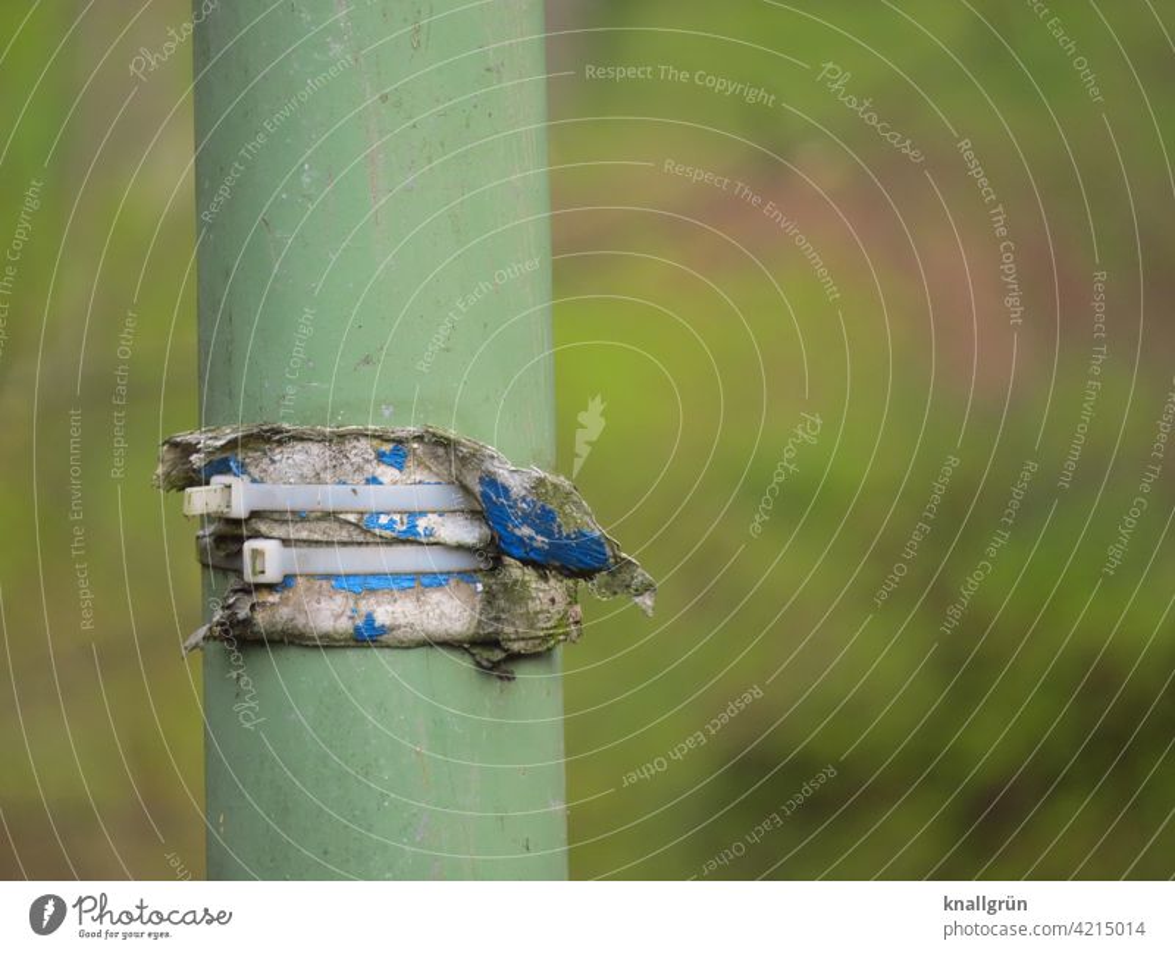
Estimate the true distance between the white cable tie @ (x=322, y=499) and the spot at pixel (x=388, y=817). Around 6.8 centimeters.
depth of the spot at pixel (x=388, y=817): Around 52.5 centimeters.
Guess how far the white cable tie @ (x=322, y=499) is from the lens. Around 52.4 centimeters.
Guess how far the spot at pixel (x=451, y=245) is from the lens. Around 52.3 centimeters.
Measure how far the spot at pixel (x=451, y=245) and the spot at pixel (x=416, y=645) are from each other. Around 8.4 centimeters.
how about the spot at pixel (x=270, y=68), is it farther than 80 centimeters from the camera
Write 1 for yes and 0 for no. 0
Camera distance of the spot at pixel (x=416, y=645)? Around 52.5 centimeters.
